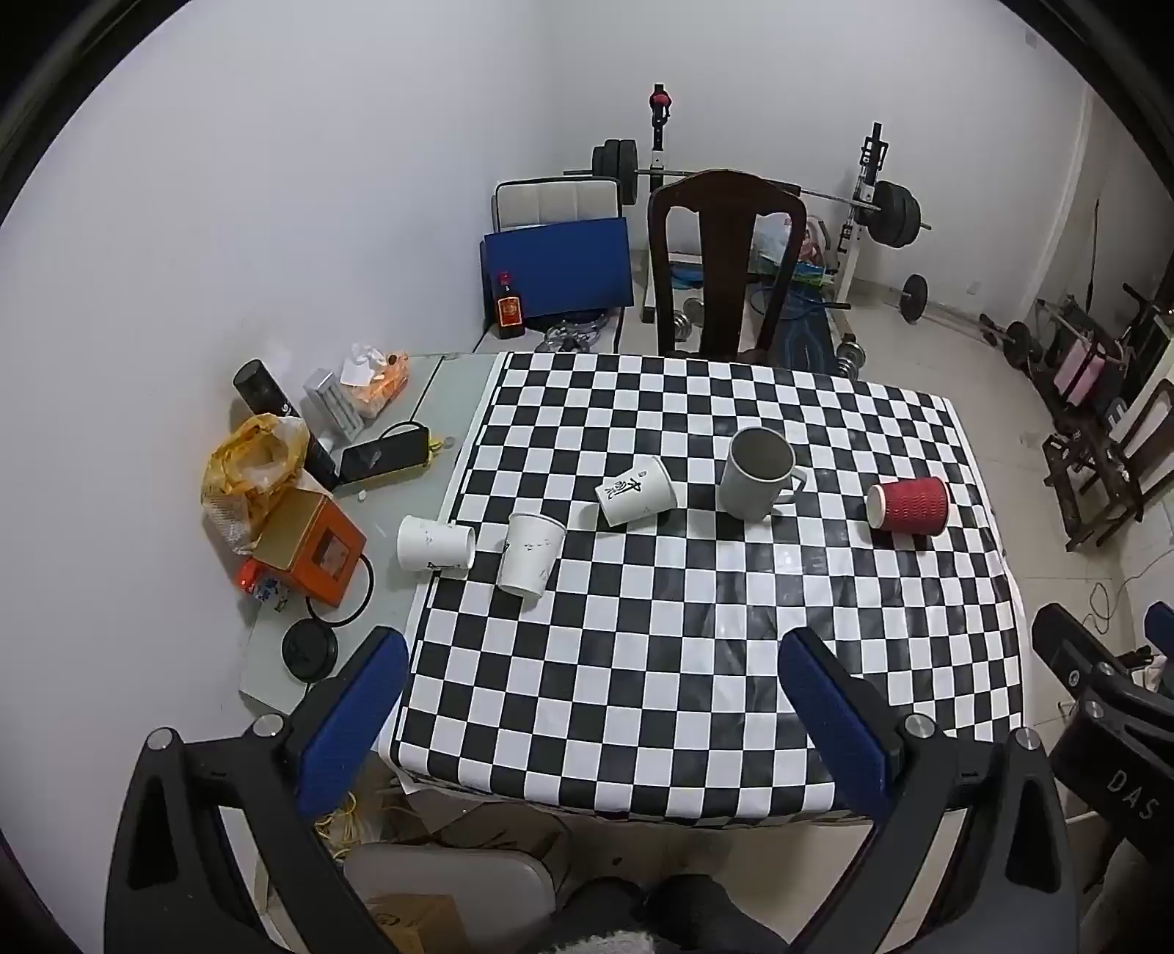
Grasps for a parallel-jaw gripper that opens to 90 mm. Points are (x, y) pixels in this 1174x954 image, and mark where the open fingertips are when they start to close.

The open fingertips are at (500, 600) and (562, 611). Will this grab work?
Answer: No

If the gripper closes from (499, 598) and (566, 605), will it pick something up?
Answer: No

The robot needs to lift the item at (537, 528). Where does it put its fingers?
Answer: [[498, 554], [561, 564]]

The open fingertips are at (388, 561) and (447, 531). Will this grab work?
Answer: No

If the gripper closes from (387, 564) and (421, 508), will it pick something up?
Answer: No

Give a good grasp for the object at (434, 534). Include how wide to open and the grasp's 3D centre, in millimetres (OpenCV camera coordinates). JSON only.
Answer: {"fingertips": [[424, 575], [440, 520]], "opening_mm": 78, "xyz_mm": [-198, 61, 538]}

